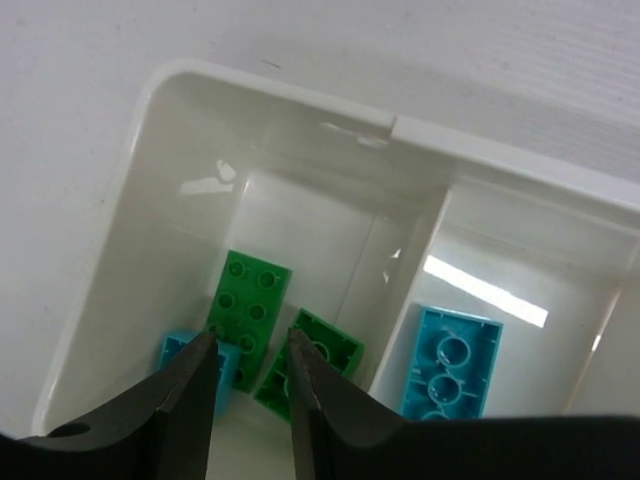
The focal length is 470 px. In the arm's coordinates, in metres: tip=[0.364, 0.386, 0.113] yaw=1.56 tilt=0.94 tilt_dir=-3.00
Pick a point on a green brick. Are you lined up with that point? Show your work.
Green brick: pixel (253, 285)
Spot straight below the gripper: (290, 328)
Offset right in the image ≈ -0.016 m
Offset up in the image ≈ 0.021 m
Image right, in the arm's axes = (cos(yaw), sin(yaw)) = (cos(1.56), sin(1.56)) = (0.011, 1.000)
Image up, in the arm's axes = (-sin(yaw), cos(yaw)) = (-1.000, 0.011)
Move = offset right × image right + offset up × image up = -0.016 × (0.011, 1.000) + 0.021 × (-1.000, 0.011) = (-0.021, -0.016) m
Target = tip + move = (0.364, 0.386) + (-0.021, -0.016) = (0.343, 0.370) m
Distance to move = √((-0.021)² + (-0.016)²) = 0.026 m
Lined up (within 0.02 m)? 0.026 ≥ 0.02, so no
